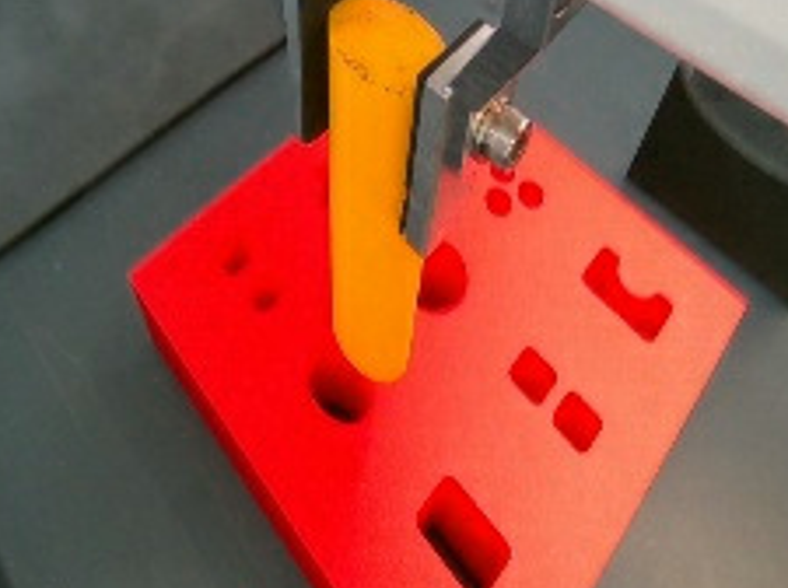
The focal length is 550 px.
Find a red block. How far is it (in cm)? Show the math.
Pixel: (457, 516)
Endpoints: (281, 527), (654, 225)
Size in pixels = √((654 - 281)² + (527 - 225)²) = 480 px
Actual size ≈ 23.2 cm
Distance from the camera = focal length × actual size / size in pixels = 550 × 23.2 / 480 = 26.6 cm
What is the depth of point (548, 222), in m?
0.301
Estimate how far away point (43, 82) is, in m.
0.348
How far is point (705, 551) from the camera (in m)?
0.273
